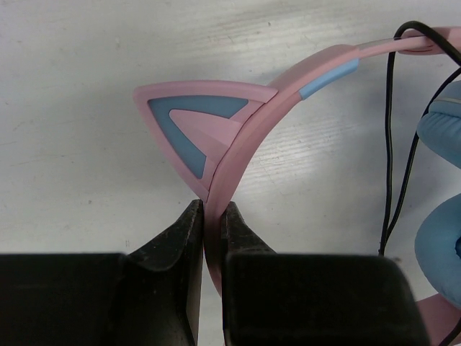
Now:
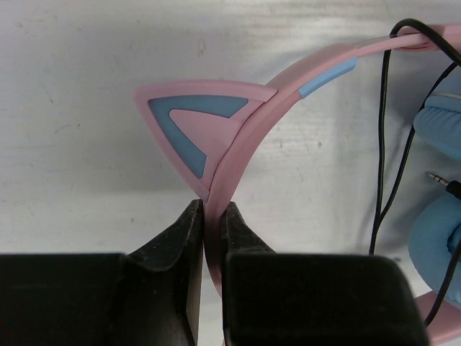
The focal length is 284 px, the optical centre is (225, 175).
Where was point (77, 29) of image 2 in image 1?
[16, 41]
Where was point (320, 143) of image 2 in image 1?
hidden
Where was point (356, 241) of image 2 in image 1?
[297, 200]
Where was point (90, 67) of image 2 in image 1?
[31, 71]
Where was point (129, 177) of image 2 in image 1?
[80, 162]
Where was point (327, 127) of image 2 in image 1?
hidden
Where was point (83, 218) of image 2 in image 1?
[48, 204]
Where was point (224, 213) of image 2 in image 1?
on the gripper
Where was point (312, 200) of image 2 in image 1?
hidden
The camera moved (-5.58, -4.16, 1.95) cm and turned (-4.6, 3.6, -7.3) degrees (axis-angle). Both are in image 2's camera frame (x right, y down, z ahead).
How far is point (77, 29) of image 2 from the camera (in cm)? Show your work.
In image 1: (16, 41)
Lens distortion: small
With the camera's turn undone = (16, 41) rotated by (4.6, -3.6, 7.3) degrees = (-1, -26)
Parallax in x = -1 - 77 = -78 px
Pixels from centre = -1 - 225 = -226 px
Depth = (focal length * move right - pixels from centre * move ahead) / parallax = (284 * (-5.58) - (-226) * 1.95) / (-78) = (-1584.72 - (-440.7)) / (-78) = -1144.02 / (-78) = 14.7 cm
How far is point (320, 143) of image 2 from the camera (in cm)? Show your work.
In image 1: hidden, so can't triangulate
Estimated depth ~ 17.5 cm
